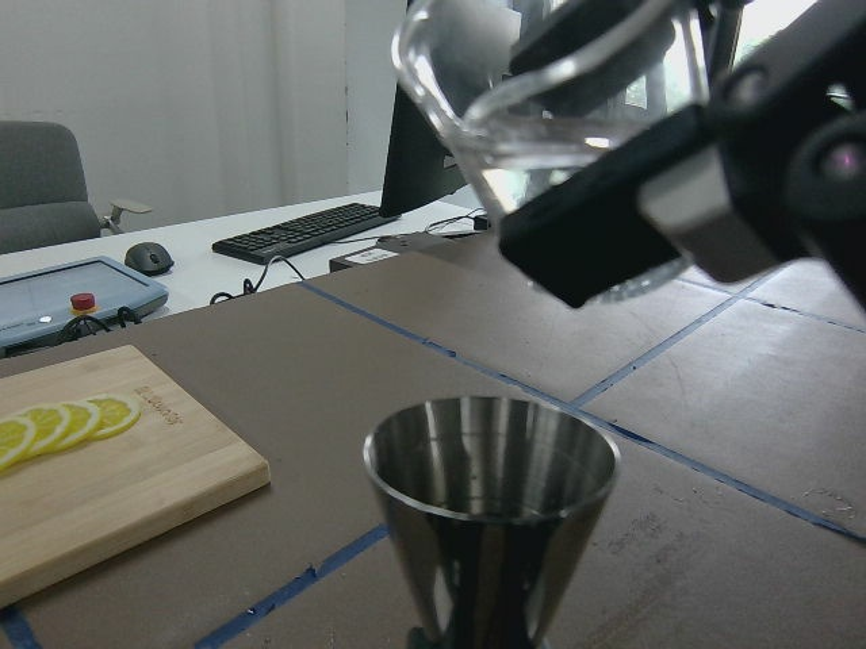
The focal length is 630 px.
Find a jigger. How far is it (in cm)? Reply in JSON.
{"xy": [494, 486], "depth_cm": 14.7}
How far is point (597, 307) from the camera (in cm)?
75.7
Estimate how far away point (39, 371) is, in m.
0.52
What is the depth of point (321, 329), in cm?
66.5
